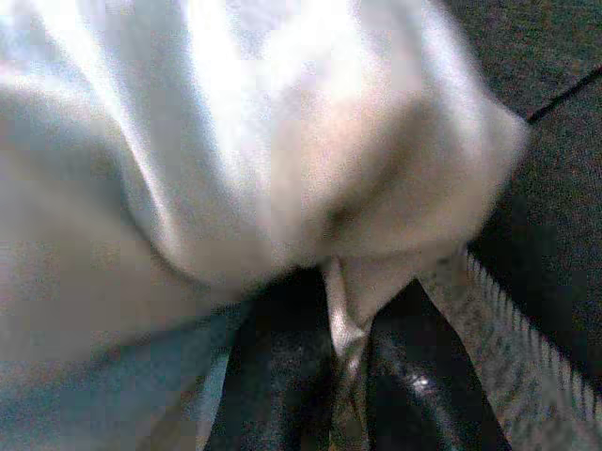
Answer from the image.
Pixel 97,29 lies at roughly 6.1 cm from the camera.
Pixel 179,306 sits 6.3 cm from the camera.
From the lens, pixel 272,327 is about 6.2 cm away.
Seen from the camera, pixel 431,408 lies at a depth of 5.6 cm.
